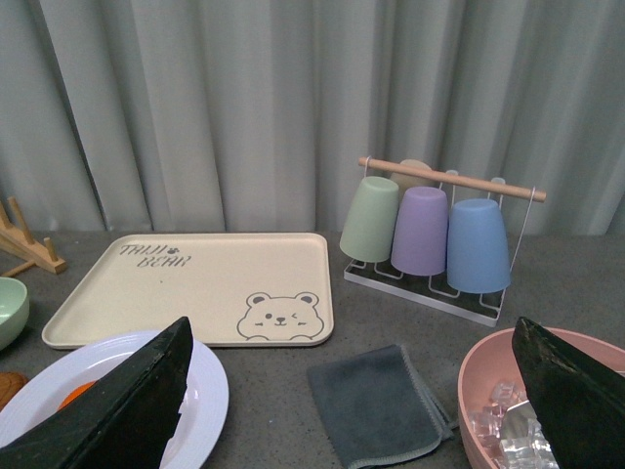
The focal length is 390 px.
Tell me the depth offset from pixel x=544, y=406 to pixel x=539, y=172. Measure in cm. No need to be exact.
61
What is the Euclidean distance between pixel x=528, y=296 and pixel x=539, y=172, in cm? No need to be exact.
25
How far does pixel x=354, y=25 lie from the point of view of this shot, in cm? No need to be exact.
59
Pixel x=504, y=153 or pixel x=528, y=296: which one is nearer the camera?
pixel x=528, y=296
Distance between pixel x=544, y=406 and pixel x=504, y=153 please
Measure in cm. No need to be exact.
71
Checking: how far is pixel x=165, y=302 from my camera right now, in cm? No need to be exact.
57
Tell me if pixel x=431, y=157 is beyond 30 cm from the camera.
yes
